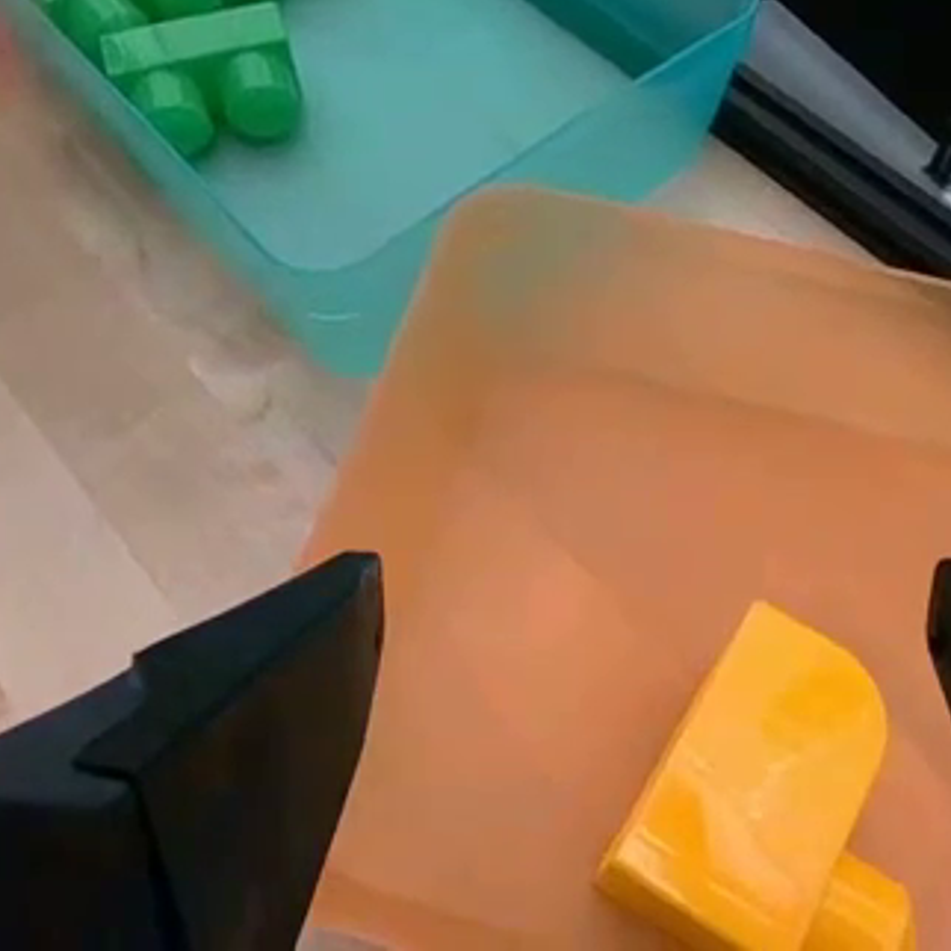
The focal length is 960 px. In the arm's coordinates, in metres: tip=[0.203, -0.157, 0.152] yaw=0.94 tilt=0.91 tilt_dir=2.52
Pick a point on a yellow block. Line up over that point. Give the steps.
Yellow block: at (766, 772)
Spot straight below the gripper: (622, 822)
Error right in the picture ≈ 0.026 m
Error up in the picture ≈ -0.001 m
Picture right, in the arm's axes = (cos(yaw), sin(yaw)) = (cos(0.94), sin(0.94)) = (0.590, 0.808)
Picture up, in the arm's axes = (-sin(yaw), cos(yaw)) = (-0.808, 0.590)
Move = error right × picture right + error up × picture up = 0.026 × (0.590, 0.808) + (-0.001) × (-0.808, 0.590) = (0.016, 0.020) m
New position = tip + move = (0.203, -0.157) + (0.016, 0.020) = (0.219, -0.137) m
Length of the move = √(0.016² + 0.020²) = 0.026 m
Lined up already (within 0.02 m)? 0.026 ≥ 0.02, so no
